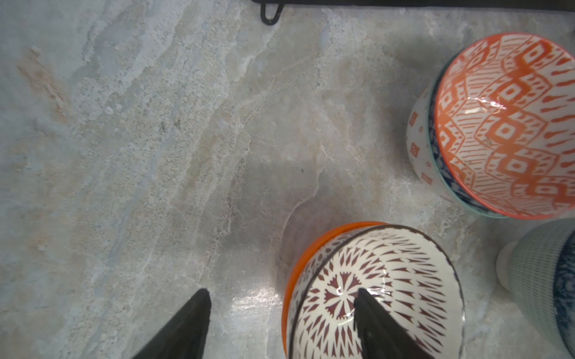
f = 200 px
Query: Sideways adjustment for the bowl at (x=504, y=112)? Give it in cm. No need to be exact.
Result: Taken left-right from the claw, the bowl at (x=504, y=112) is located 18 centimetres to the right.
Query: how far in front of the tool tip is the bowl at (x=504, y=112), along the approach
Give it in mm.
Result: To be level with the bowl at (x=504, y=112), the gripper must still advance 109 millimetres.
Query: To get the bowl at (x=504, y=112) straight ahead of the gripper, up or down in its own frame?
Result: For pointing at the bowl at (x=504, y=112), the required vertical shift in gripper coordinates is up.
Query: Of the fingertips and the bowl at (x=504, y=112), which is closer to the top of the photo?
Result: The bowl at (x=504, y=112) is nearer the top of the photo than the fingertips.
